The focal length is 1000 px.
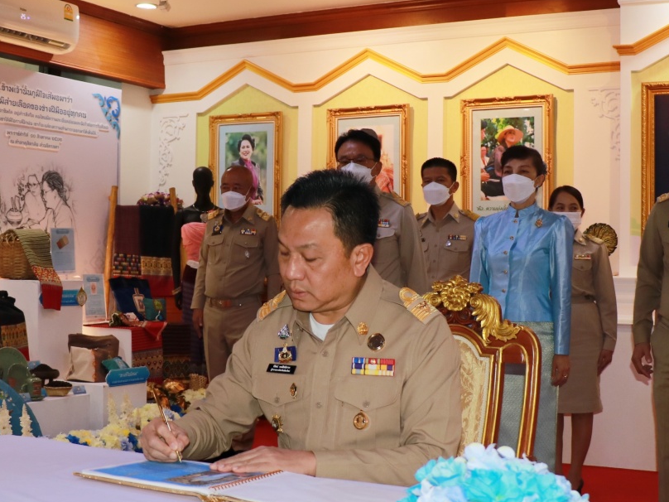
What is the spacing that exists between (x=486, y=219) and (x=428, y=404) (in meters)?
2.96

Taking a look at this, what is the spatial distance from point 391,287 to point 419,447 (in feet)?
1.44

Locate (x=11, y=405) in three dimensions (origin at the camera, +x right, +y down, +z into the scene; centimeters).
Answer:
(-142, 68, 447)

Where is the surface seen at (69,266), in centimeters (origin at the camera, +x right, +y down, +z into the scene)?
(-224, 13, 857)

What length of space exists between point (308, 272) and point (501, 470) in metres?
0.99

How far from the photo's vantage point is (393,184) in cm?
842

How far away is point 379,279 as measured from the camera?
245 centimetres

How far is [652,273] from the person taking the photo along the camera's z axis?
4523 millimetres

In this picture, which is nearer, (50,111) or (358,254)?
(358,254)

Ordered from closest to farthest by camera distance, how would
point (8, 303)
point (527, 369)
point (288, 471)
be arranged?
point (288, 471) < point (527, 369) < point (8, 303)

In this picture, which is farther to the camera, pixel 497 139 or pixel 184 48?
pixel 184 48

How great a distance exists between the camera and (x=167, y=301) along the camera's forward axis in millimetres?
8737

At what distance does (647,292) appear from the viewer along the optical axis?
4558 mm

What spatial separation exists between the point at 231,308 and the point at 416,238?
4.98 feet

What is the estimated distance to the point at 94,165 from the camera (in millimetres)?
9009

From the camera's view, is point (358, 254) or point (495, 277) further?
point (495, 277)

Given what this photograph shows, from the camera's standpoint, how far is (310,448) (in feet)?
7.74

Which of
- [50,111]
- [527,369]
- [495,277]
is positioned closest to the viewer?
[527,369]

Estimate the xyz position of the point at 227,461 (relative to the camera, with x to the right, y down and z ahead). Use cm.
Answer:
(-22, 44, 211)

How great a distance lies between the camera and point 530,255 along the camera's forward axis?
4.74 meters

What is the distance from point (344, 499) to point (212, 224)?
191 inches

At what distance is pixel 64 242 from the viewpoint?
335 inches

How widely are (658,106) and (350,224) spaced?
529 cm
